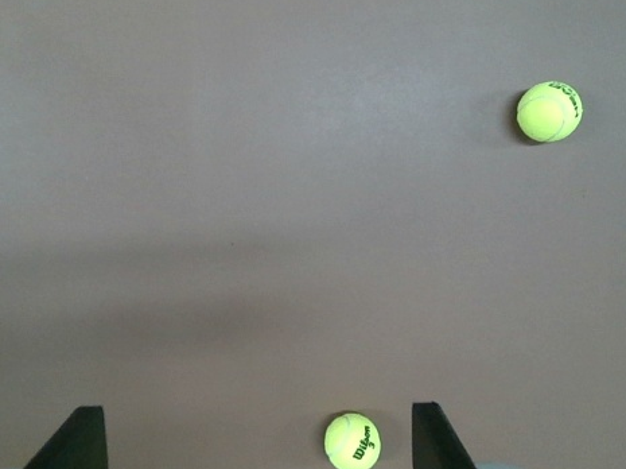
From the viewpoint of this photo, pixel 571,345 is 26.3in away.
From the viewpoint of this photo, pixel 358,373 is 26.3in away.
From the viewpoint of this photo, pixel 155,205 is 24.8in away.
From the viewpoint of this photo, pixel 442,80 is 24.1in away.
From the viewpoint of this photo, pixel 463,258 is 25.5in away.
From the viewpoint of this photo, pixel 427,146 is 24.6in away.
By my estimate, pixel 403,31 is 23.8in from the camera.
The vector from pixel 463,258 to pixel 155,205 has a length of 15.1in.
